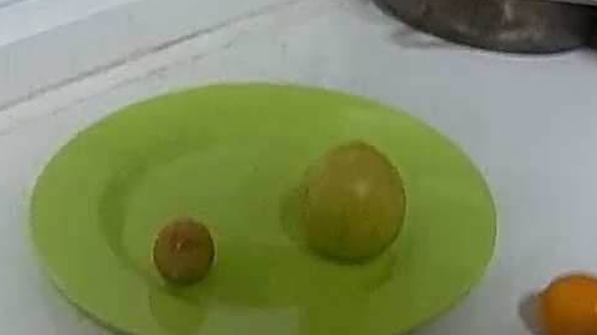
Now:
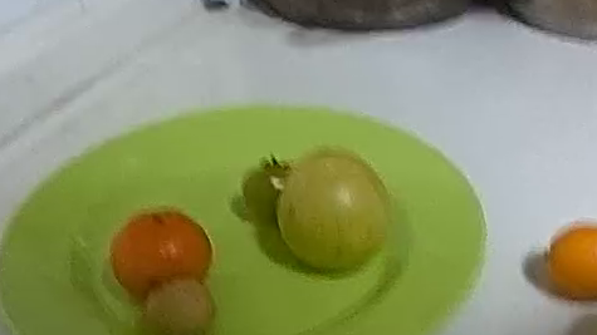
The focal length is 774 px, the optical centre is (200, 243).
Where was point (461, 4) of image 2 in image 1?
[569, 40]
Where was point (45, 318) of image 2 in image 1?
[63, 234]
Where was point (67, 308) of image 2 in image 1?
[86, 230]
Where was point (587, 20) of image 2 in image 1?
out of view
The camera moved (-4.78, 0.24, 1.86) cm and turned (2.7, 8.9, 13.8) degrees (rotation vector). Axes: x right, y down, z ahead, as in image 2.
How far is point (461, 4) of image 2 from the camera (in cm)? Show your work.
Same point in image 1: (569, 40)
Lens distortion: too large to triangulate
Depth ≈ 56.0 cm
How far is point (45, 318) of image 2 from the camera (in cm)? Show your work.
Same point in image 1: (63, 234)
Lens distortion: small
Without the rotation = (63, 234) rotated by (-2.7, -8.9, -13.8) degrees = (-58, 320)
Shift in x = -58 − 45 = -103 px
Pixels from centre = -58 − 200 = -258 px
Depth = (focal length × move right − pixels from centre × move ahead) / shift = (774 × (-4.78) − (-258) × 1.86) / (-103) = (-3699.72 − (-479.88)) / (-103) = -3219.84 / (-103) = 31.3 cm
